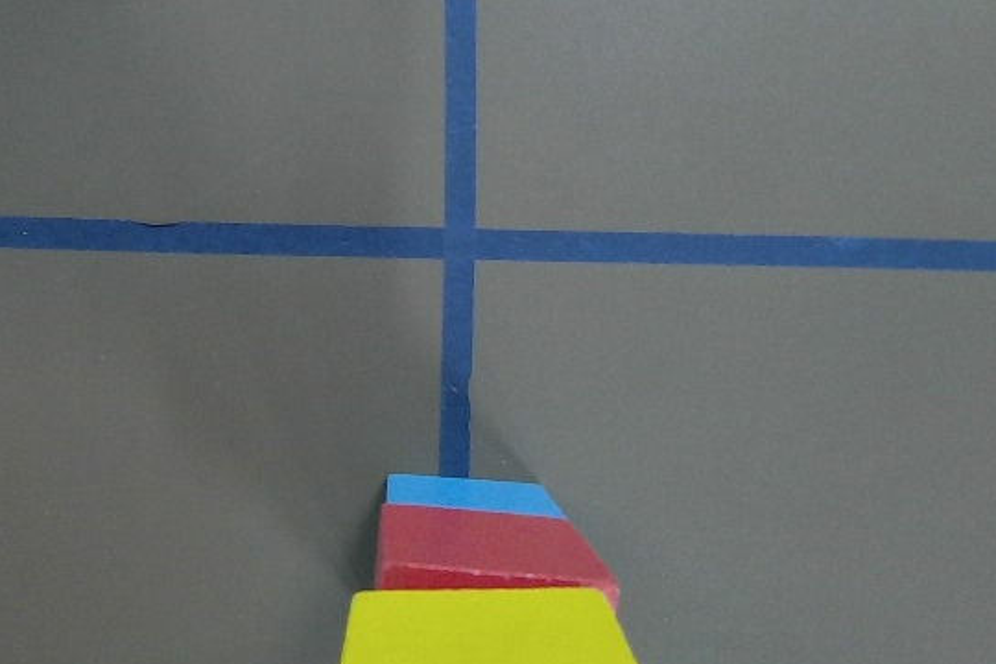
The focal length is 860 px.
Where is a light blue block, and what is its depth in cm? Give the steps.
Position in the image: (509, 497)
Opposite edges: (389, 486), (554, 501)
Size in pixels = √((554 − 389)² + (501 − 486)²) = 166 px
Physical size ≈ 5.0 cm
Distance = focal length × physical size / size in pixels = 860 × 5.0 / 166 = 25.9 cm
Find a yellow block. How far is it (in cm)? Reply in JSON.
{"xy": [473, 661], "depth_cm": 15.1}
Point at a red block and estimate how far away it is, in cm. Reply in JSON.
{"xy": [432, 546], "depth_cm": 19.7}
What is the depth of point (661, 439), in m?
0.279
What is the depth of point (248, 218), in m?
0.274
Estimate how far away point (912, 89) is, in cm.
28.0
